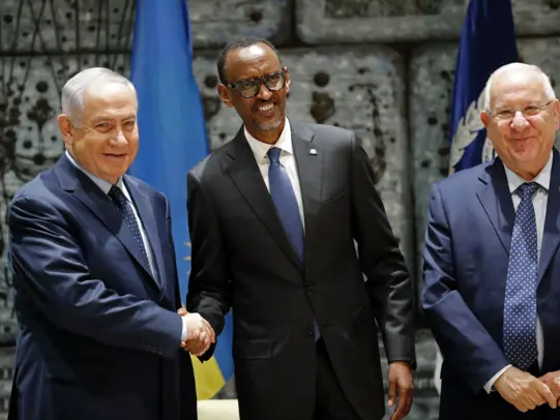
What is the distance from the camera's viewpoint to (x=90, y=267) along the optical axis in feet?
14.1

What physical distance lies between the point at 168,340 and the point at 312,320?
0.60 m

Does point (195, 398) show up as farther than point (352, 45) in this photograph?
No

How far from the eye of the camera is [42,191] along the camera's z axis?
4.35 metres

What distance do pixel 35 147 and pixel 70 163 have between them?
326 centimetres

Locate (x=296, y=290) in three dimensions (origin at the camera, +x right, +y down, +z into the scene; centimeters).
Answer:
(5, 22, 470)

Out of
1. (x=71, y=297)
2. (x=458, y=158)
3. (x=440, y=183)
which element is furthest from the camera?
(x=458, y=158)

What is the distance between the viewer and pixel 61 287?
4092 mm

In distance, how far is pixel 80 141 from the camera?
4451 millimetres

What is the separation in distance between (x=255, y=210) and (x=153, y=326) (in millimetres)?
682

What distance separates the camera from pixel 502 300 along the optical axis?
14.8 feet

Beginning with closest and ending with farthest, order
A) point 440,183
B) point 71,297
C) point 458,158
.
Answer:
point 71,297
point 440,183
point 458,158

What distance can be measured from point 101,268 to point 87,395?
0.32m

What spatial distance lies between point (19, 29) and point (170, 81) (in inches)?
34.9

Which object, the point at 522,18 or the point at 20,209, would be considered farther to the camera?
the point at 522,18

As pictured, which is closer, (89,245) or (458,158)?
(89,245)

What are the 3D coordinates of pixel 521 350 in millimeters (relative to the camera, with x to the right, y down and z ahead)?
(629, 366, 4454)

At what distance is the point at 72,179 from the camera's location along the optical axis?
14.6ft

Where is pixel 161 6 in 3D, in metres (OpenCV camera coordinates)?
(-0.50, -0.86, 7.27)

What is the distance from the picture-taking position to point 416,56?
7686 mm

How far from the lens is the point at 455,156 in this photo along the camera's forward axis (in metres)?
7.07

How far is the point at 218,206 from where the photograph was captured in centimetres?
482

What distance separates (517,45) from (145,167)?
5.77ft
